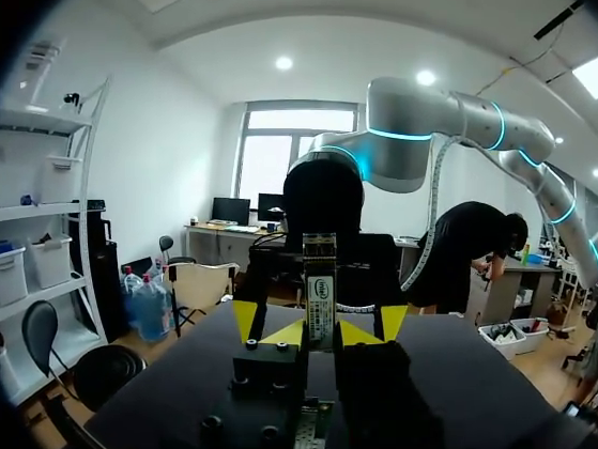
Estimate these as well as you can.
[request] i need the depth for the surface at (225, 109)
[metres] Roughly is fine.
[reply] about 3.1 meters
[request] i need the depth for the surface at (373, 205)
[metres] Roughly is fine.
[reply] about 2.8 meters
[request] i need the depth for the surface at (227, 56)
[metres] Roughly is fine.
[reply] about 1.8 meters
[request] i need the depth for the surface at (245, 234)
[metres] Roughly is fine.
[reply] about 2.4 meters
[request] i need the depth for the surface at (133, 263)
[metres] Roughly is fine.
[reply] about 1.7 meters
